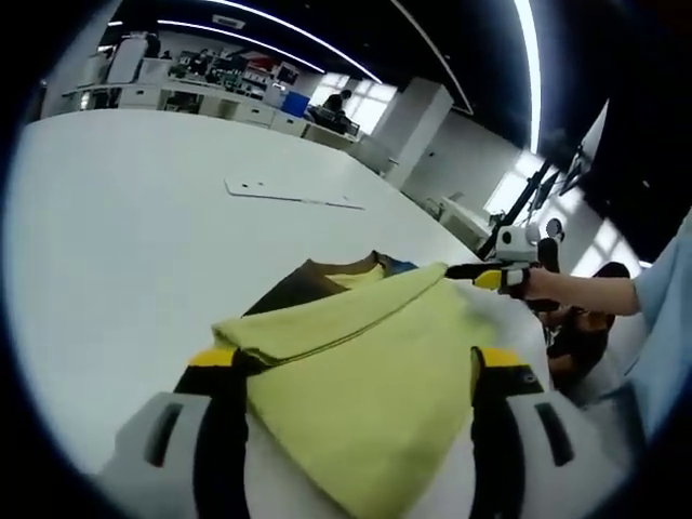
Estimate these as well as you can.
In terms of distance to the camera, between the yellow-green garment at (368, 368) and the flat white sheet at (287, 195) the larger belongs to the flat white sheet.
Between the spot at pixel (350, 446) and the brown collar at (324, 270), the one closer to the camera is the spot at pixel (350, 446).
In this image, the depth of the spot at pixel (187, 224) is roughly 19.2 centimetres.
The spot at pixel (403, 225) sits 53.3 centimetres from the camera.
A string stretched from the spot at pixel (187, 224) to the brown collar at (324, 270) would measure 16.2 centimetres.
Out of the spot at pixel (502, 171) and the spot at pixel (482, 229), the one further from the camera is the spot at pixel (502, 171).
